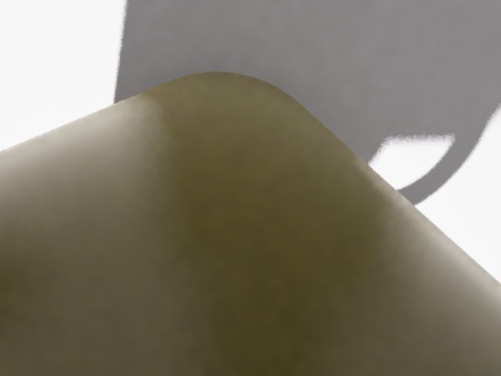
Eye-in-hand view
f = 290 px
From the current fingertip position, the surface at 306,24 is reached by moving 27 mm to the right, 119 mm up and 16 mm forward.
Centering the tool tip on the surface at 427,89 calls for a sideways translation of 72 mm to the right.
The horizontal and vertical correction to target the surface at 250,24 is 10 mm to the right and 119 mm up.
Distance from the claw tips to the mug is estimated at 133 mm.
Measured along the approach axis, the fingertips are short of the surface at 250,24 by 15 mm.
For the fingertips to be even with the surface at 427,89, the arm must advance 17 mm.
